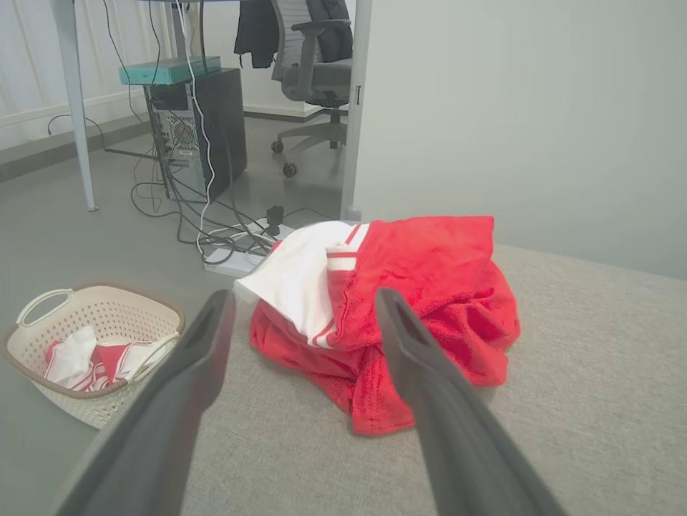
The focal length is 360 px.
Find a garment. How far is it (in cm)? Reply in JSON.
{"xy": [424, 255], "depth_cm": 25.0}
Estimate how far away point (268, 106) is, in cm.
266.8
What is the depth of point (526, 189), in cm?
64.5
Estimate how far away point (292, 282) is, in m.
0.256
